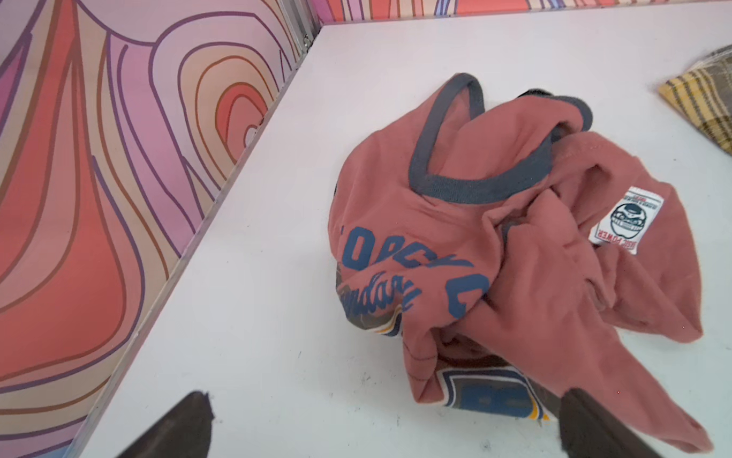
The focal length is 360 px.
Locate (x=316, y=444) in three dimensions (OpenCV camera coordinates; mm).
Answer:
(-31, 128, 240)

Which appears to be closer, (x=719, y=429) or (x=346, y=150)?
(x=719, y=429)

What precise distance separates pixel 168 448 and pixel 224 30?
1.501 ft

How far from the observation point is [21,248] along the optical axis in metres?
0.288

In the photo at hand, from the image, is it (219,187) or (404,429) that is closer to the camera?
(404,429)

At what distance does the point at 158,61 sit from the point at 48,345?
25.5cm

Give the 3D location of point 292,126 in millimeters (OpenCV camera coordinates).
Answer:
(-84, -113, 417)

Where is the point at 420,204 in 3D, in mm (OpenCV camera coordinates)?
(40, -17, 256)

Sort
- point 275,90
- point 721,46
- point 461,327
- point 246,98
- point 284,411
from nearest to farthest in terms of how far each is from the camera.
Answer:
1. point 461,327
2. point 284,411
3. point 721,46
4. point 246,98
5. point 275,90

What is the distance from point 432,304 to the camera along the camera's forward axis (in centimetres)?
17.1

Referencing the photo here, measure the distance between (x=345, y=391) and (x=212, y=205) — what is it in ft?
0.967

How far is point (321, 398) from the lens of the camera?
10.03 inches

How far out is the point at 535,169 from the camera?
229mm

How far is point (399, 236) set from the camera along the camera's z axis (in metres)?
0.233

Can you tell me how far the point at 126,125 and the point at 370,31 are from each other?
313 mm

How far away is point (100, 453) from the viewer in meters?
0.276

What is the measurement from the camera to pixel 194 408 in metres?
0.095

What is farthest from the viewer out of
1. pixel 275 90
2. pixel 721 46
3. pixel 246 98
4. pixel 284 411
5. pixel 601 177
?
pixel 275 90

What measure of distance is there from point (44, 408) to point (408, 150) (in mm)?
366

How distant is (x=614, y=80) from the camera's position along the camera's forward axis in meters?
0.334

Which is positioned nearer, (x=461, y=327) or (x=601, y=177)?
(x=461, y=327)

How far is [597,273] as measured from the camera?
17.6cm

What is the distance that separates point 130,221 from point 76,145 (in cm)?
7.9
